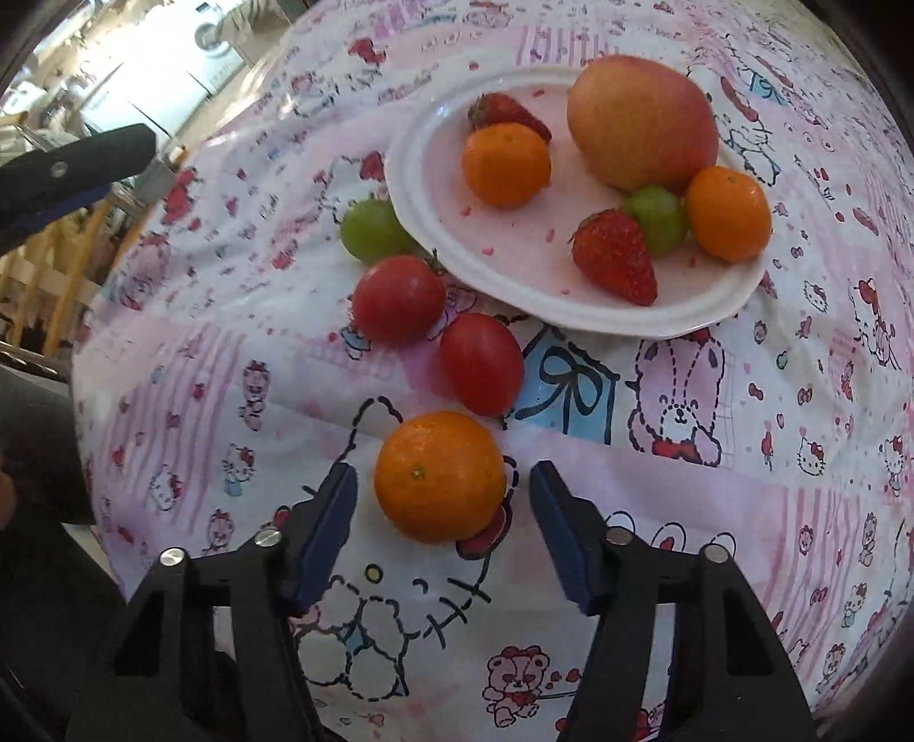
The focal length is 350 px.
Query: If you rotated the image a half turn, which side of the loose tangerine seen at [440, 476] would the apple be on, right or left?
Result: left
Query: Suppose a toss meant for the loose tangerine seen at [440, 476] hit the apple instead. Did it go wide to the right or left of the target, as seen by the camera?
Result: right
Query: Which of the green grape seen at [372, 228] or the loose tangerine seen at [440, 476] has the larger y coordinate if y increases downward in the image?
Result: the loose tangerine
